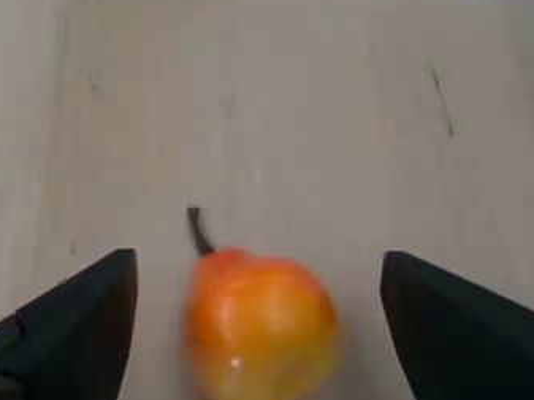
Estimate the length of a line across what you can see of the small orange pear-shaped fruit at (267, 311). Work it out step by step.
Actual size ≈ 3.0 cm
Edge pixels: (186, 308), (336, 315)
Size in the image = sqrt((336 - 186)^2 + (315 - 308)^2) = 150 px
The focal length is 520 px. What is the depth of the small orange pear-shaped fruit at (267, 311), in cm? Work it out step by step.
Depth = focal length * actual size / size in the image = 520 * 3.0 / 150 = 10.4 cm
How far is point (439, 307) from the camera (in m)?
0.083
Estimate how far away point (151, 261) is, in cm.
12.7
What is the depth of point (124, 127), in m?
0.142
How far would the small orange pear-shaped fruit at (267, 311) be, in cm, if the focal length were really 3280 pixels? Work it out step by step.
Depth = focal length * actual size / size in the image = 3280 * 3.0 / 150 = 65.6 cm
